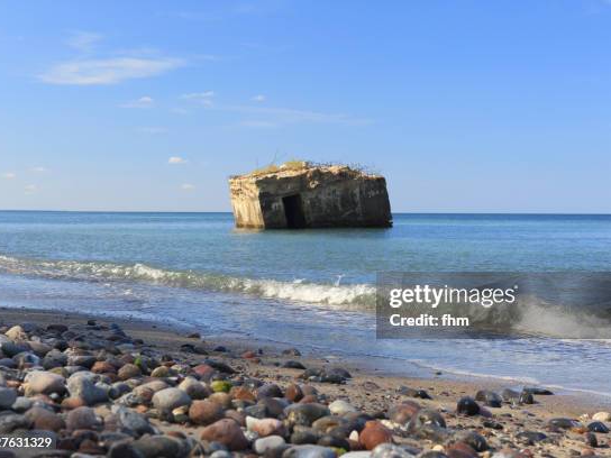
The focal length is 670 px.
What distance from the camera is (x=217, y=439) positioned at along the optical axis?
363 centimetres

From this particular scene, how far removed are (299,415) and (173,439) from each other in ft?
3.52

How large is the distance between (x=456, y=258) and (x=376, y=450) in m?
23.4

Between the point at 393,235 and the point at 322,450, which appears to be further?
the point at 393,235

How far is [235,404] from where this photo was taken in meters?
4.48

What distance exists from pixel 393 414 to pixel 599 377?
3.52m

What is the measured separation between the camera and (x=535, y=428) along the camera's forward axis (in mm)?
4935

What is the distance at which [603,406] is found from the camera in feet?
19.3

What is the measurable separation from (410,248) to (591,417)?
27.2 meters

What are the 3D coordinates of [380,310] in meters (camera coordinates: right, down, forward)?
(1.41, 1.53, 12.65)

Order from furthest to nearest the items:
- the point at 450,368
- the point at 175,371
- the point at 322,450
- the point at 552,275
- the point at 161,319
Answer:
the point at 552,275 > the point at 161,319 > the point at 450,368 > the point at 175,371 > the point at 322,450

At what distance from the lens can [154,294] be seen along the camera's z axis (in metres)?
15.3

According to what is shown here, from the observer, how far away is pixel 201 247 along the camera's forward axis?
33290 millimetres

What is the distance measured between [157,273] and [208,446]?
634 inches

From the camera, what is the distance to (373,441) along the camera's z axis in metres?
3.83

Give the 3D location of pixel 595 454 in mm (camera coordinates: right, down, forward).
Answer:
(1868, 1449, 4307)

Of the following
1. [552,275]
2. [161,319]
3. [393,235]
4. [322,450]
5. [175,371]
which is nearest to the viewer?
[322,450]

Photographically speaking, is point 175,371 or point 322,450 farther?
point 175,371

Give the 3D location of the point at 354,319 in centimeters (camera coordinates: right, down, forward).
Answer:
(84, 156, 1162)

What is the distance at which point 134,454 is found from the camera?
323 cm

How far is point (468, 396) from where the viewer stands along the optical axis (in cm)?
572

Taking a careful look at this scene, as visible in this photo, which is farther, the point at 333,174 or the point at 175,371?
the point at 333,174

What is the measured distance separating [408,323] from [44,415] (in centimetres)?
837
